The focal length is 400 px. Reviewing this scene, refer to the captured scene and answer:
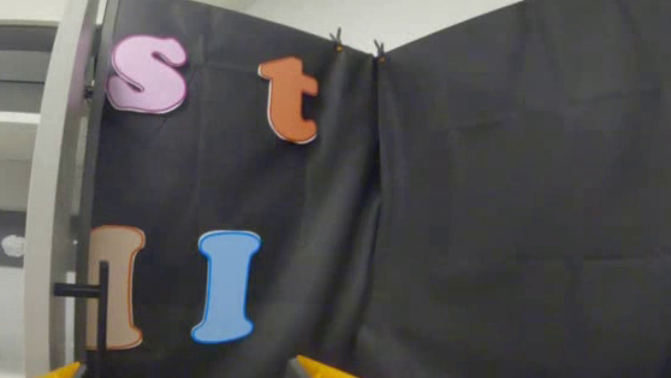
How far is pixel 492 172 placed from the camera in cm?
82.2

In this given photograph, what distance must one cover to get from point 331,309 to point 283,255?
0.209 meters

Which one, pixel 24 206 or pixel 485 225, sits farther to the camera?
pixel 485 225

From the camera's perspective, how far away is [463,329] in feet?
2.517

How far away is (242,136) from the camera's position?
2.799 feet

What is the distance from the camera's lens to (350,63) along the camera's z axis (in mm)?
1103

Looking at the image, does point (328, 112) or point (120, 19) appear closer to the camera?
point (120, 19)

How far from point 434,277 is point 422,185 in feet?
0.808

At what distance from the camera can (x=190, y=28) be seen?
832 mm

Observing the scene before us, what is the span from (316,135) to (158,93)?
0.408 meters

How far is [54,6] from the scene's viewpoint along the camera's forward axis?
348mm

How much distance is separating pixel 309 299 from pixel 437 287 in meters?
0.306

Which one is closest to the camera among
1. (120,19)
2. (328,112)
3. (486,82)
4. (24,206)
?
(24,206)

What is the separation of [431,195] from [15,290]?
914 mm

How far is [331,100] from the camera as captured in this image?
40.04 inches

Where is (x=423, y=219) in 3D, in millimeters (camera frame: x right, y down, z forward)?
(220, 79, 922)

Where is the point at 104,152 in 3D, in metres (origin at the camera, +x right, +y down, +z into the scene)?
(-0.461, -0.091, 0.670)

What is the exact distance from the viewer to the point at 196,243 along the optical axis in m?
0.762

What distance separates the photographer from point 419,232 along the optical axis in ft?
3.021

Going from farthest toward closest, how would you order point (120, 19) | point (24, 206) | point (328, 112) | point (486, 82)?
point (328, 112) > point (486, 82) > point (120, 19) > point (24, 206)

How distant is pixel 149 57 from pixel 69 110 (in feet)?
2.245

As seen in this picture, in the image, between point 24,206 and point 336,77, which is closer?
point 24,206

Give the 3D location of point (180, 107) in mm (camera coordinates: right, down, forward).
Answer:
(-331, -210, 783)
